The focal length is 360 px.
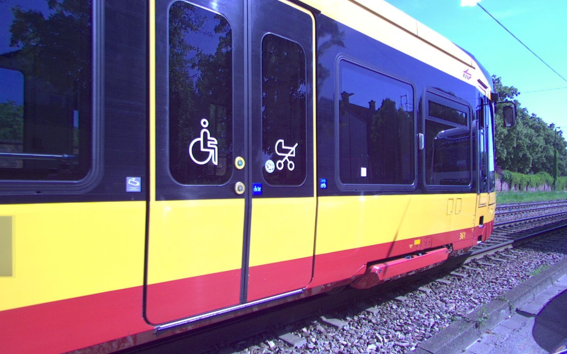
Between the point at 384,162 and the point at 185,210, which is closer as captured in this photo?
the point at 185,210

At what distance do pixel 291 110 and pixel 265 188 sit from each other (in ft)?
12.4

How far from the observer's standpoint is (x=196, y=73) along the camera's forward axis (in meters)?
2.47

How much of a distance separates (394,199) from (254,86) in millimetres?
2203

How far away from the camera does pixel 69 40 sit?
1.83m

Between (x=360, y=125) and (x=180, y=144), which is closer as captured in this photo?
(x=180, y=144)

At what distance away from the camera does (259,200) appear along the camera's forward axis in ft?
9.00

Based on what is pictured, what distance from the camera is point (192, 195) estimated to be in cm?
230

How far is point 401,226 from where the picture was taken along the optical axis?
4141 millimetres

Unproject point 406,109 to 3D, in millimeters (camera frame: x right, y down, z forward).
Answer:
(1395, -745, 4186)

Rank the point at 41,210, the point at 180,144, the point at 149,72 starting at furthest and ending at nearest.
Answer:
the point at 180,144 → the point at 149,72 → the point at 41,210

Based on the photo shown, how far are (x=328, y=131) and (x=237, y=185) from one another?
14.3 ft

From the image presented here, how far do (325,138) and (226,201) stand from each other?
4.44 metres

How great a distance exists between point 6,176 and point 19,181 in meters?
0.06

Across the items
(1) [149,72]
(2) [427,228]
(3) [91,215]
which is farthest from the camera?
(2) [427,228]

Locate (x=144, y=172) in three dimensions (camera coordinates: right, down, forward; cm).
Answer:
(-83, -3, 211)

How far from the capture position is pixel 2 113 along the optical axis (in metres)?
1.66

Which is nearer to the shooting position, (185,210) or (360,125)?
(185,210)

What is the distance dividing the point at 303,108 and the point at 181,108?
445cm

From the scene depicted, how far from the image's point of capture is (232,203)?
2565 mm

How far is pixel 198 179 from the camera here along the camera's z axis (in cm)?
234

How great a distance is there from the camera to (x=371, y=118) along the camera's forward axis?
3766 millimetres

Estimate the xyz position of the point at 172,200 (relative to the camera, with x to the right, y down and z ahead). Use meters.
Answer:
(-0.71, 0.14, 2.27)
